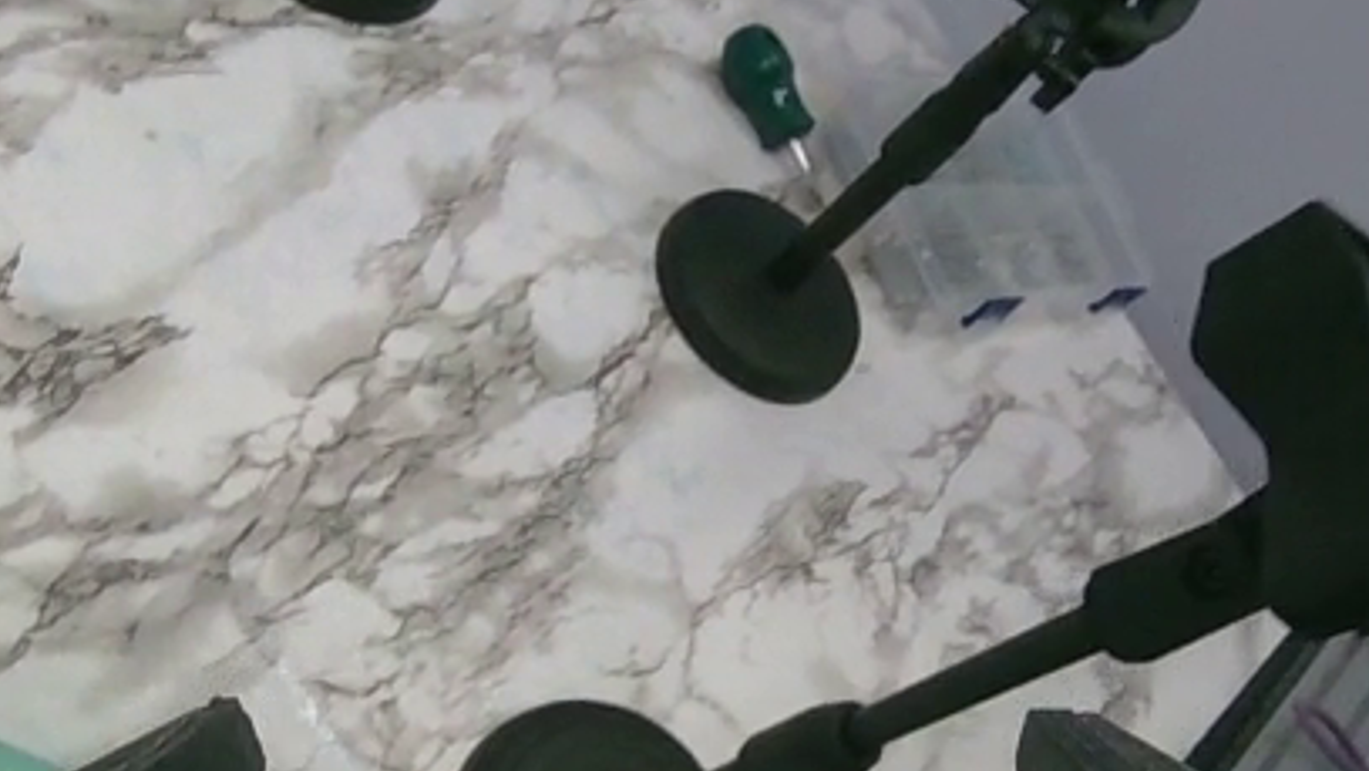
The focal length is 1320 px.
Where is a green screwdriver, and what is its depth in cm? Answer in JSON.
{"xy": [755, 62], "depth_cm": 65.9}
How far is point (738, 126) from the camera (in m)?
0.673
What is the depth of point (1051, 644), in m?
0.295
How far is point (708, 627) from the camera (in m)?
0.537
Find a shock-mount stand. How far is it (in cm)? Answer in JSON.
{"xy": [755, 287], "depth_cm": 60.8}
